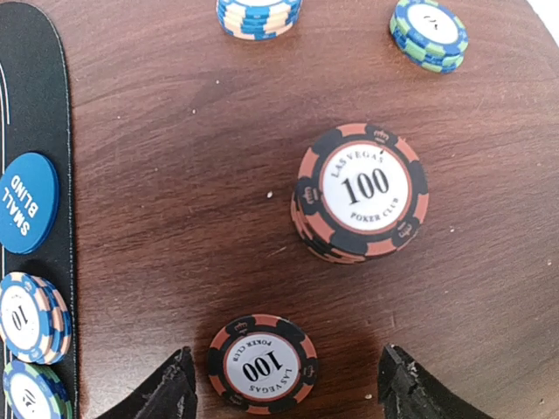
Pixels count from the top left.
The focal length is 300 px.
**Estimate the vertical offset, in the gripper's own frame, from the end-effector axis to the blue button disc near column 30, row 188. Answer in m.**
Shift 0.054m up.

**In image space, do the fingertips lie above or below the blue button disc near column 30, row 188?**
In the photo, the fingertips are below the blue button disc near column 30, row 188.

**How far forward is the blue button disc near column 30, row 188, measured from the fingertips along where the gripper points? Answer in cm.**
Estimated 3.3cm.

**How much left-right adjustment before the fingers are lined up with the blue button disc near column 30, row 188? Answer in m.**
I'd say 0.118m to the left.

